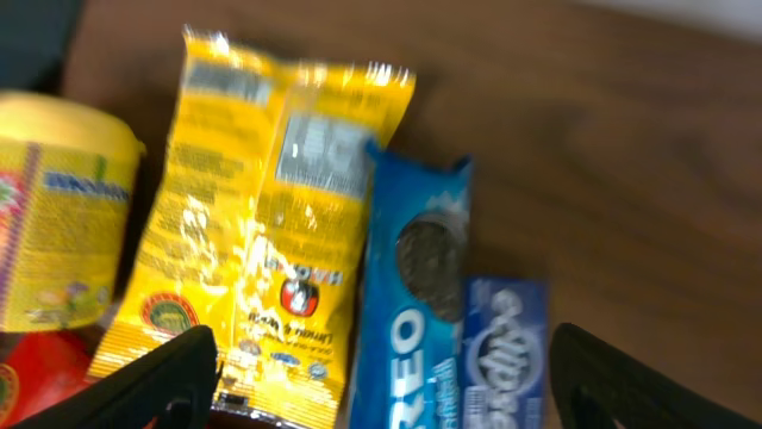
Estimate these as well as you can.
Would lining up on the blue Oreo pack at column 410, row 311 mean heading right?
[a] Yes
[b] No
[a] Yes
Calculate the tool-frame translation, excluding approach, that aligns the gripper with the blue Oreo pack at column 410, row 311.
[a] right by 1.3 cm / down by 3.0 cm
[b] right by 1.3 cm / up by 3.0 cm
[a] right by 1.3 cm / down by 3.0 cm
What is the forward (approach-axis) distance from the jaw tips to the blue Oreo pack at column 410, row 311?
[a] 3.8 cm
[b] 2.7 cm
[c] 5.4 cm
[c] 5.4 cm
